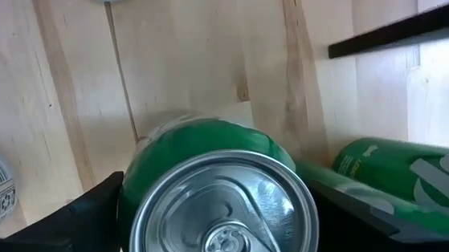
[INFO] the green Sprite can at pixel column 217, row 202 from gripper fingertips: 0.037 m
